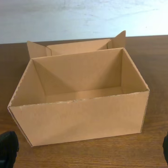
(1) tcp to the container at pixel (79, 118) along the approach axis, how far
(Unit: centimeters)
Solution: 11.2 cm forward.
(2) Verify: TCP axis passes within 4 cm of the container at pixel (79, 118). Return a boolean.
Solution: false
